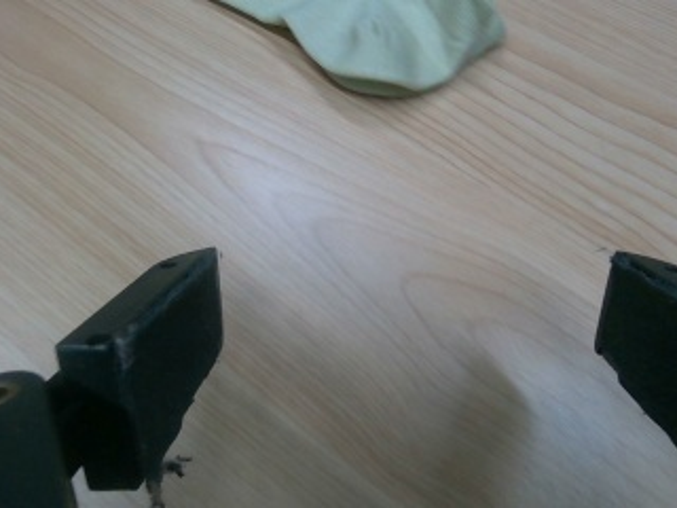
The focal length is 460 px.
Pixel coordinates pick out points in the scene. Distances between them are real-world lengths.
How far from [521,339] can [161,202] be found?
0.110 m

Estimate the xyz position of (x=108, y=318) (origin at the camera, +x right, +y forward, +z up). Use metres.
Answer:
(-0.033, 0.068, -0.009)

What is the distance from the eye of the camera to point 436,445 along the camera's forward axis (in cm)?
10.9

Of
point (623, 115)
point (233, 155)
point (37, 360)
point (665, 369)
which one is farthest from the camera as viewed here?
point (623, 115)

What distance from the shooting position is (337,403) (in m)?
0.113

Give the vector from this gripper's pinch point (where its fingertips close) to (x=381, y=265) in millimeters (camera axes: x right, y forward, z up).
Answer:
(-2, 19, 5)

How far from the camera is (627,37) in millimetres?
189

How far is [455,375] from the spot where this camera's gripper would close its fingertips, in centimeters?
2.9

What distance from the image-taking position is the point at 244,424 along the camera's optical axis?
10.9cm

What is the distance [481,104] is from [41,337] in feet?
0.501

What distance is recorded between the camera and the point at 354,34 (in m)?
0.177

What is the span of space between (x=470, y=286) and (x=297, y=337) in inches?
2.01

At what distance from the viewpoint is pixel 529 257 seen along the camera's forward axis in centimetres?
13.6

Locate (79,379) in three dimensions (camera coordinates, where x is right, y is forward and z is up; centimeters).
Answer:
(-3.5, 6.3, -1.7)

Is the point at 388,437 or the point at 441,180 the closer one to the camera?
the point at 388,437

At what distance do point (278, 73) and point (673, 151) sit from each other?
14.7cm

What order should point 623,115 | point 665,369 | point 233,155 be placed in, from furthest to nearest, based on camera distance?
point 623,115
point 233,155
point 665,369

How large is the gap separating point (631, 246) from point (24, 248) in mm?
175

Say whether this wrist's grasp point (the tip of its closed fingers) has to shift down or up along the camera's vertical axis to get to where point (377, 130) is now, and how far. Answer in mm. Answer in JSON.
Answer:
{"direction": "up", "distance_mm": 50}

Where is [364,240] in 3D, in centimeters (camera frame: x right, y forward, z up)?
(0.8, 13.5, 0.4)

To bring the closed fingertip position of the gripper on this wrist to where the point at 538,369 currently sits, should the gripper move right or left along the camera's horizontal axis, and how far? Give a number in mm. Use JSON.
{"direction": "right", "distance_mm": 39}

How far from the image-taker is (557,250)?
0.137 m

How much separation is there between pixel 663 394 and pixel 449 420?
0.050 metres

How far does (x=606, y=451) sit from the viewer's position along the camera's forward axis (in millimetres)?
111

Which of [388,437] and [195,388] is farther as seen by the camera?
[388,437]

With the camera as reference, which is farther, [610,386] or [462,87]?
[462,87]

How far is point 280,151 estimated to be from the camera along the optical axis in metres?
0.149
